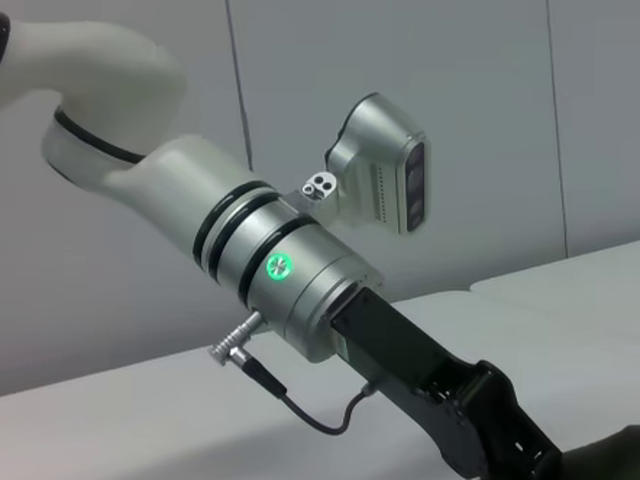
In this image, is the spot at pixel 264,152 over 400mm away from the camera? Write 1 for yes and 0 for no. 1
How far is the spot at pixel 3,402 from me, looking through this camera? 783mm
what is distance of the spot at pixel 47,360 to the camera 861mm
Guess how far the spot at pixel 87,366 is from the lens. 876mm
Judge whether the spot at pixel 439,205 lies more than 700mm away from the camera. Write 1 for yes and 0 for no. 1
Can you measure the spot at pixel 439,205 to the spot at pixel 87,366? 415mm
